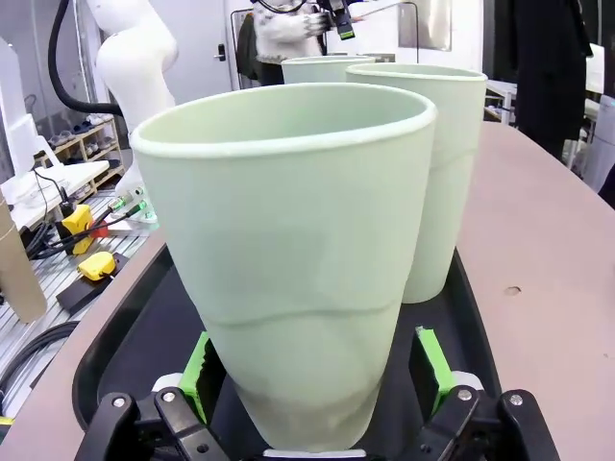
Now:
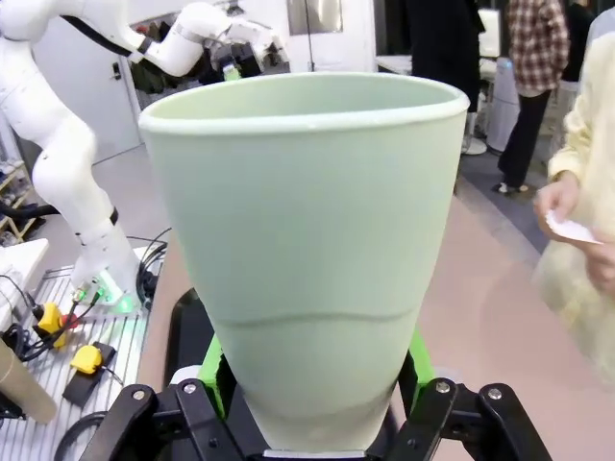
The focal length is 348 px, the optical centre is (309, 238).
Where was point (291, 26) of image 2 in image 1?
[400, 37]
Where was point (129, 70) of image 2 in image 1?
[233, 53]
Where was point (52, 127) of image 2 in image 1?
[134, 17]
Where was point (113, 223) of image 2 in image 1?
hidden
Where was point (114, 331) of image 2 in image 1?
[141, 247]
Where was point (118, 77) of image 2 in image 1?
[222, 58]
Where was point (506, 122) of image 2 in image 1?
[604, 165]
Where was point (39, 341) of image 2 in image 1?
[59, 242]
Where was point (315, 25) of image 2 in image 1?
[424, 40]
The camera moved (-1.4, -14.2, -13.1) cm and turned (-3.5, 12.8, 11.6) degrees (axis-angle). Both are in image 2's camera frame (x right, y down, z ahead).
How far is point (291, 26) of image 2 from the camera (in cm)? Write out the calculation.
Match in image 1: (400, 37)
Lens distortion: too large to triangulate
Depth by eye: about 332.8 cm
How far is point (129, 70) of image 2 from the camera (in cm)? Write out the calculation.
Match in image 1: (233, 53)
Lens distortion: too large to triangulate
Depth by eye: about 314.9 cm
